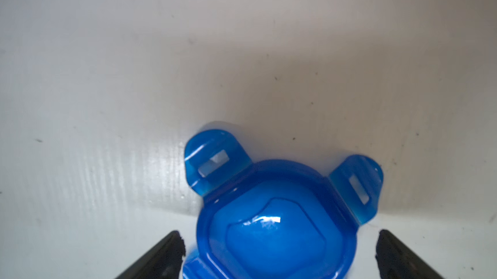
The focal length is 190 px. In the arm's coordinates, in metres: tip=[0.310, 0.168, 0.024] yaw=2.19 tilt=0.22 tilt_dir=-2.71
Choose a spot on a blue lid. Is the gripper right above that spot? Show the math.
Blue lid: at (282, 218)
Going straight down, the gripper lands at: (277, 242)
Gap right in the picture ≈ 0.002 m
Gap up in the picture ≈ 0.013 m
Picture right, in the arm's axes = (cos(yaw), sin(yaw)) = (cos(2.19), sin(2.19)) = (-0.580, 0.814)
Picture up, in the arm's axes = (-sin(yaw), cos(yaw)) = (-0.814, -0.580)
Move = gap right · picture right + gap up · picture up = 0.002 · (-0.580, 0.814) + 0.013 · (-0.814, -0.580) = (-0.012, -0.006) m
Target = tip + move = (0.310, 0.168) + (-0.012, -0.006) = (0.298, 0.162) m
Length of the move = √((-0.012)² + (-0.006)²) = 0.013 m
Lined up (within 0.02 m)? 0.013 < 0.02, so yes
